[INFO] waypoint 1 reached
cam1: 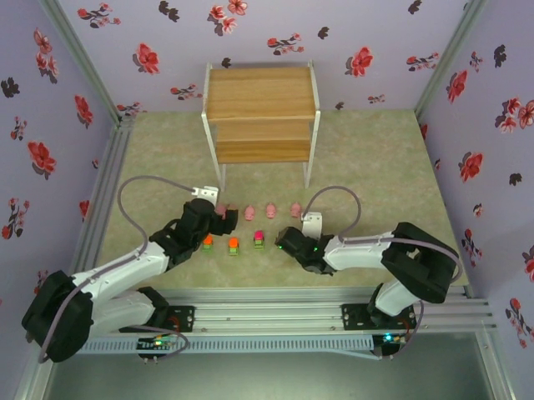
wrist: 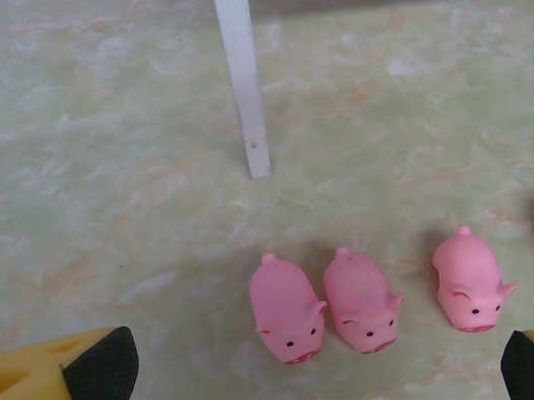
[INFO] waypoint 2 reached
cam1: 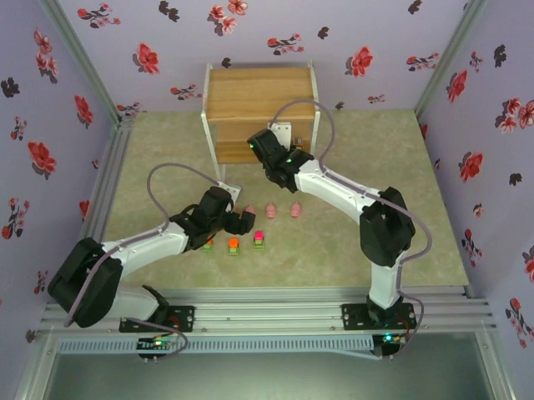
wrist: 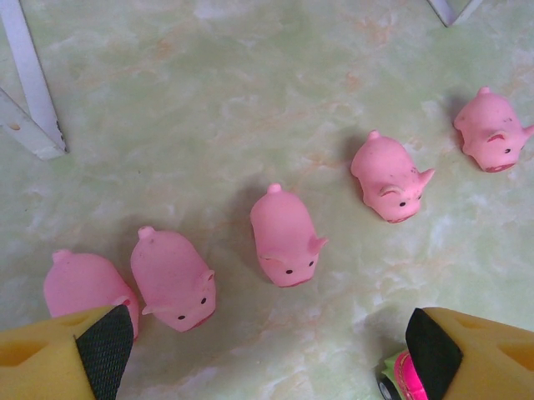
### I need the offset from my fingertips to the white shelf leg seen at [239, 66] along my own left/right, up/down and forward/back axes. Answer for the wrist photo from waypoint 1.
Left 0.034 m; up 0.040 m; forward 0.100 m.

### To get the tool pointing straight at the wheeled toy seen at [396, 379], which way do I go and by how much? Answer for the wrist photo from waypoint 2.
Right 0.056 m; down 0.067 m.

